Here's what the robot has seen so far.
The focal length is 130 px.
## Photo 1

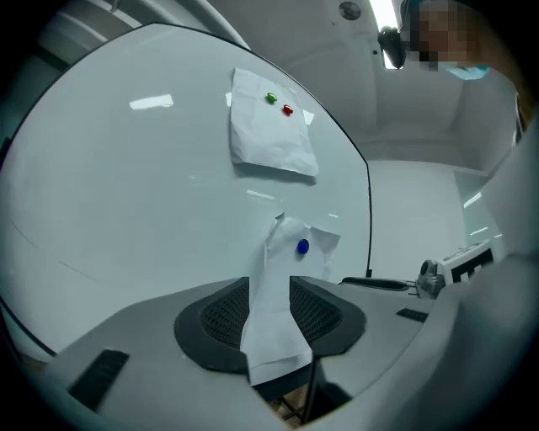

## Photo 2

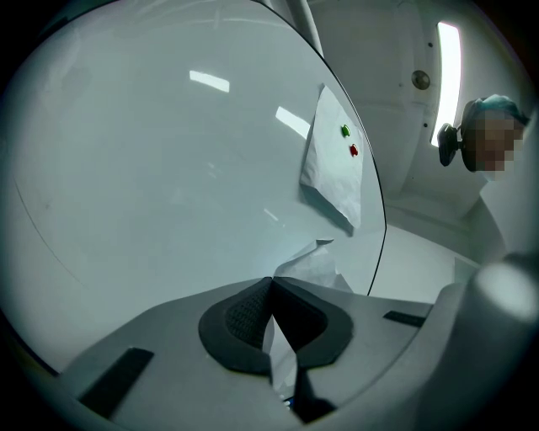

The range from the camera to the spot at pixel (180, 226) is 8.0 cm.
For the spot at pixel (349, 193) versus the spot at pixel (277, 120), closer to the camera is the spot at pixel (277, 120).
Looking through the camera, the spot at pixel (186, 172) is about 8.1 cm away.
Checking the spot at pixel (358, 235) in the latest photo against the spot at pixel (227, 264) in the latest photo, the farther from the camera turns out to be the spot at pixel (358, 235) in the latest photo.
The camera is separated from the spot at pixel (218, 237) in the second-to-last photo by 16.4 cm.
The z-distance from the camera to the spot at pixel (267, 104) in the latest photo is 12.1 cm.
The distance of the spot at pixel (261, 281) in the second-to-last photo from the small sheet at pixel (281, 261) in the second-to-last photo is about 4.9 cm.
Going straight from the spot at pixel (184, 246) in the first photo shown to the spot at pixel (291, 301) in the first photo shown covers 13.7 cm.
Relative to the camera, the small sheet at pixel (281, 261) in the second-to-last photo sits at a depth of 21.4 cm.
